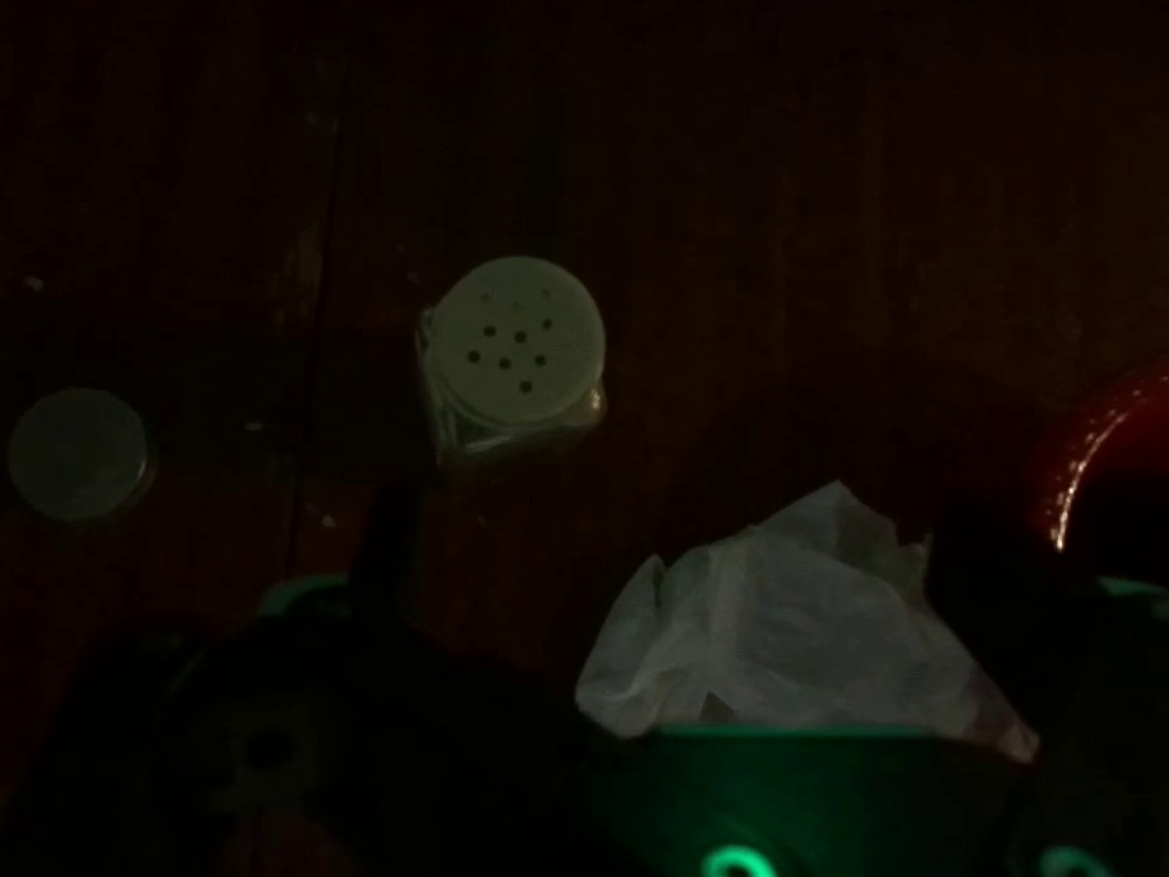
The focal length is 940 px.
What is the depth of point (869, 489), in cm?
33.0
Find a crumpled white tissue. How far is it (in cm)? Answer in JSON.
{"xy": [798, 619], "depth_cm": 31.2}
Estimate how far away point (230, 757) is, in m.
0.112
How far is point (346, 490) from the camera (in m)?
0.317
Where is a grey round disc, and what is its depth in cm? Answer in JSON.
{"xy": [77, 455], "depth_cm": 30.2}
